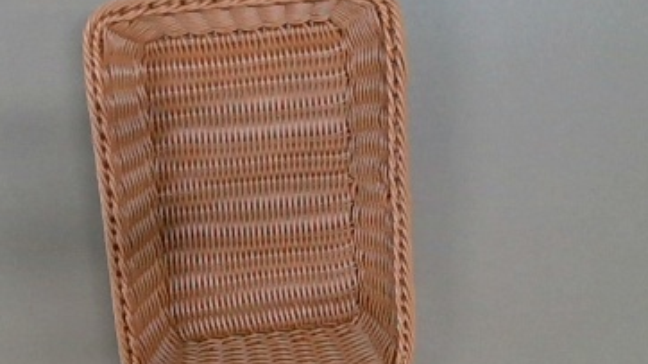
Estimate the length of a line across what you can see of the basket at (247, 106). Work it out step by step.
Actual size ~ 24.3 cm
Edge pixels: (102, 208), (407, 181)
Size in pixels = sqrt((407 - 102)**2 + (208 - 181)**2) = 306 px
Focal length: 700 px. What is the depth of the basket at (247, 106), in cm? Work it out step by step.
Distance from the camera = focal length * actual size / size in pixels = 700 * 24.3 / 306 = 55.6 cm
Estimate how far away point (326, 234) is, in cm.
61.9
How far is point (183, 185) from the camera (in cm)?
61.2
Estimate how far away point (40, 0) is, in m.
0.583
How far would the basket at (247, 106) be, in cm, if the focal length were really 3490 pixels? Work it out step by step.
Distance from the camera = focal length * actual size / size in pixels = 3490 * 24.3 / 306 = 277.1 cm
